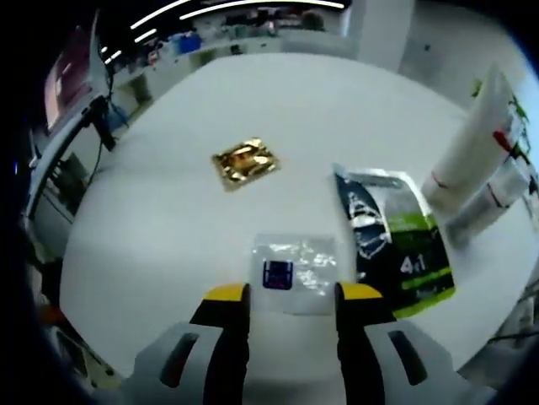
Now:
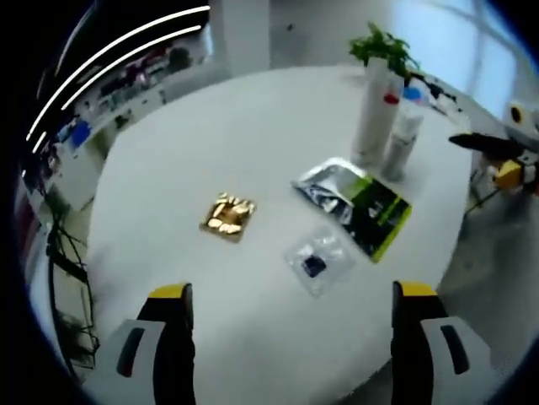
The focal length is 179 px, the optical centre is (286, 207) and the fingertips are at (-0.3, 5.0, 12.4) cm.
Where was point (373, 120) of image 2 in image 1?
[472, 152]
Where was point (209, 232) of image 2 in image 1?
[216, 166]
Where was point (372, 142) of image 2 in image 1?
[461, 178]
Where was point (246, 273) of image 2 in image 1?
[210, 226]
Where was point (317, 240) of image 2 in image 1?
[310, 249]
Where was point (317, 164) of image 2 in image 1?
[381, 168]
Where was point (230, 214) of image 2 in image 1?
[247, 160]
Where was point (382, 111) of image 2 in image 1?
[487, 149]
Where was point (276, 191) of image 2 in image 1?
[312, 168]
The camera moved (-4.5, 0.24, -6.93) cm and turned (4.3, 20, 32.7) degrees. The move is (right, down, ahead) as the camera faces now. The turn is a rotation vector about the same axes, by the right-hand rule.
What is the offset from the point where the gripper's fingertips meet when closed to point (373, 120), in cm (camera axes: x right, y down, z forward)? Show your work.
Match in image 1: (472, 152)
Lens distortion: too large to triangulate
Depth ≈ 21.6 cm
Right of the camera ≈ 12.6 cm
Down from the camera ≈ -12.7 cm
From the fingertips = (right, down, depth) − fingertips = (12.6, -12.7, 21.6) − (-0.3, 5.0, 12.4) = (12.9, -17.7, 9.2) cm
Between the fingers? no
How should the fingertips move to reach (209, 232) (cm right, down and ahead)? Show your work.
Match in image 1: (216, 166)
Lens distortion: small
Without the rotation = (216, 166) rotated by (-4.3, -20, -32.7) degrees = (122, 246)
Parallax in x = 122 − 209 = -87 px
Pixels from centre = 122 − 286 = -164 px
Depth = (focal length × move right − pixels from centre × move ahead) / parallax = (179 × (-4.5) − (-164) × (-6.93)) / (-87) = (-805.5 − 1136.52) / (-87) = -1942.02 / (-87) = 22.3 cm
Right of the camera ≈ -10.5 cm
Down from the camera ≈ 3.4 cm
From the fingertips = (right, down, depth) − fingertips = (-10.5, 3.4, 22.3) − (-0.3, 5.0, 12.4) = (-10.2, -1.6, 9.9) cm
Between the fingers? no
